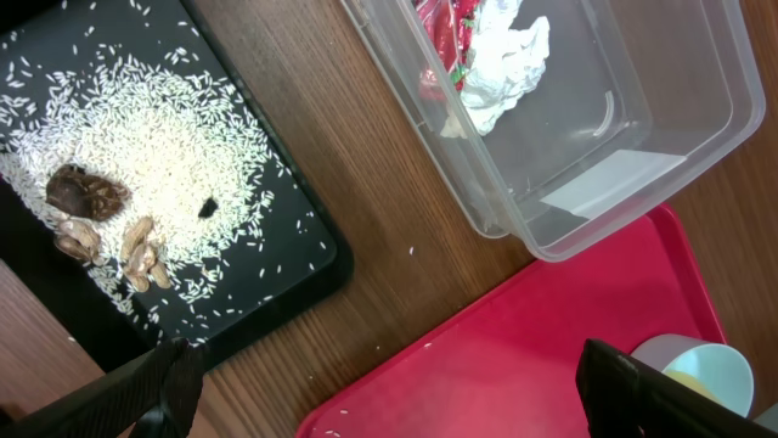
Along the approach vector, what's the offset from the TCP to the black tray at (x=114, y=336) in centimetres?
Approximately 15.4 cm.
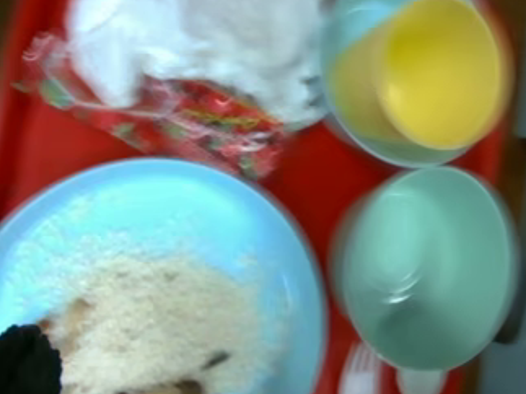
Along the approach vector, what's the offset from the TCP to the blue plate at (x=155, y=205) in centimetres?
Approximately 16.9 cm.
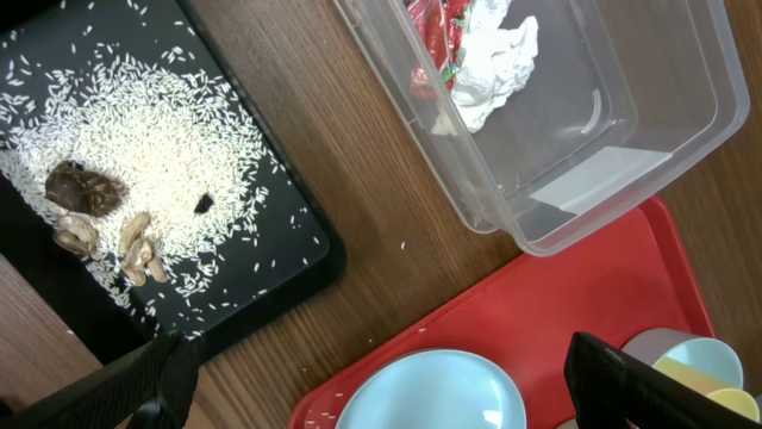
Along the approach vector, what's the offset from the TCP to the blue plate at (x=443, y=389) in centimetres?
Approximately 18.4 cm.
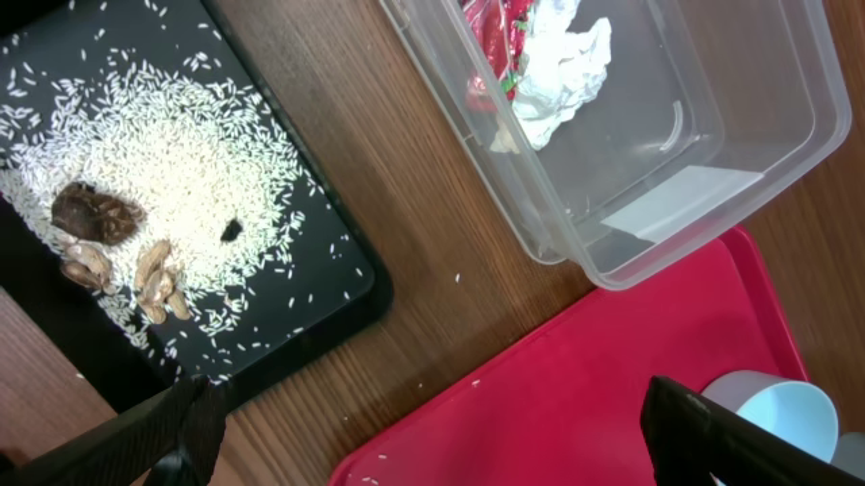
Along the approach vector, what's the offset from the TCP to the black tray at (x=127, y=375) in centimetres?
Approximately 15.4 cm.
